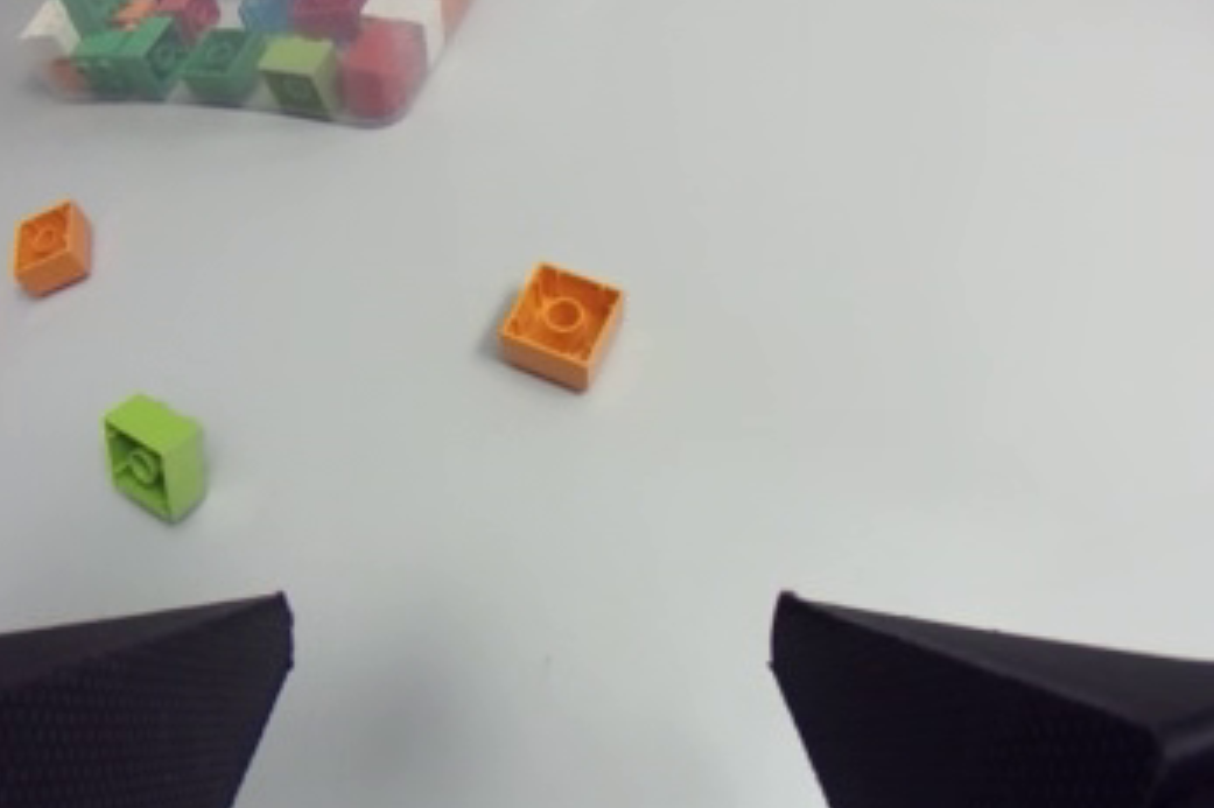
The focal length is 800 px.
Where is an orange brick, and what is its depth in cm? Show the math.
Location: (558, 323)
Endpoints: (536, 377), (577, 273)
Size in the image = √((577 - 536)² + (377 - 273)²) = 112 px
Real size ≈ 3.8 cm
Depth = focal length · real size / size in the image = 800 · 3.8 / 112 = 27.1 cm
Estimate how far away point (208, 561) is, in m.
0.256
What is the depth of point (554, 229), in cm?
30.2
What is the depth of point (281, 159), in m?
0.330
